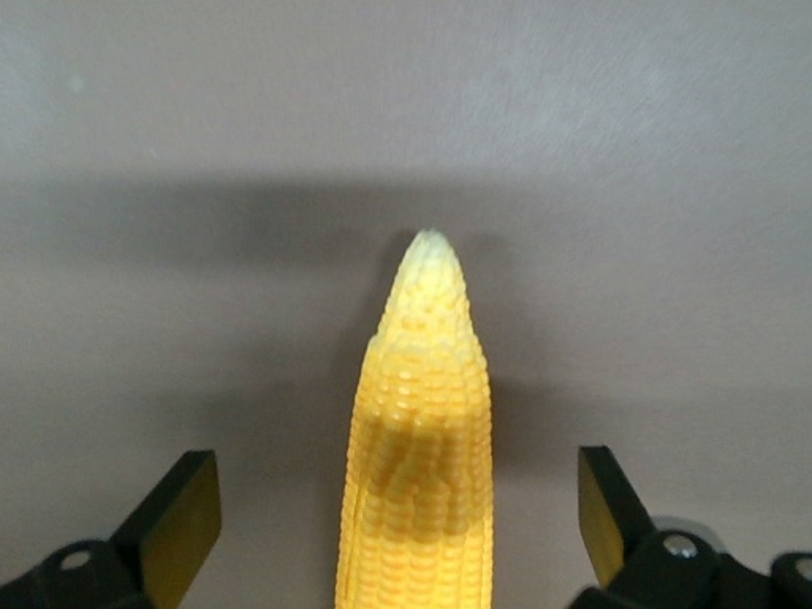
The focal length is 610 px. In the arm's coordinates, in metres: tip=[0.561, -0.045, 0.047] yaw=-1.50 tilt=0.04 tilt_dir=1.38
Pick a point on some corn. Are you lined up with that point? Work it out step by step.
Corn: at (417, 506)
Spot straight below the gripper: (401, 449)
Error right in the picture ≈ 0.004 m
Error up in the picture ≈ -0.017 m
Picture right, in the arm's axes = (cos(yaw), sin(yaw)) = (cos(-1.50), sin(-1.50)) = (0.071, -0.997)
Picture up, in the arm's axes = (-sin(yaw), cos(yaw)) = (0.997, 0.071)
Move = error right * picture right + error up * picture up = 0.004 * (0.071, -0.997) + (-0.017) * (0.997, 0.071) = (-0.017, -0.005) m
Target = tip + move = (0.561, -0.045) + (-0.017, -0.005) = (0.544, -0.050) m
Length of the move = sqrt((-0.017)^2 + (-0.005)^2) = 0.018 m
Lined up (within 0.02 m)? 0.018 < 0.02, so yes
